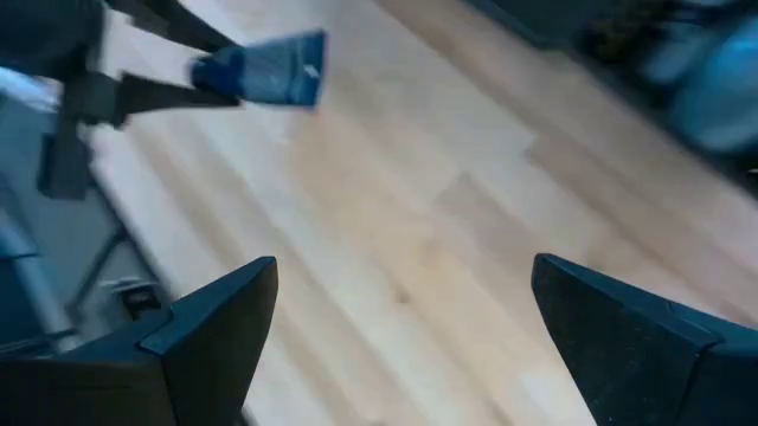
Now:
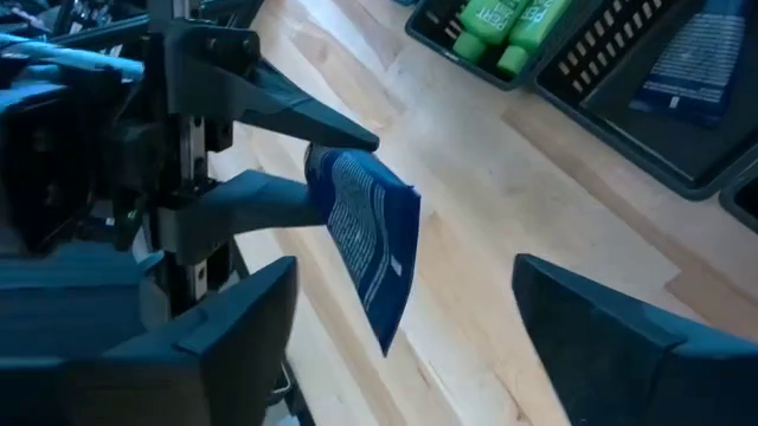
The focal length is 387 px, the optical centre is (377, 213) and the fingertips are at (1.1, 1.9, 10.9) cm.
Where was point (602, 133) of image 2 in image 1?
[478, 2]
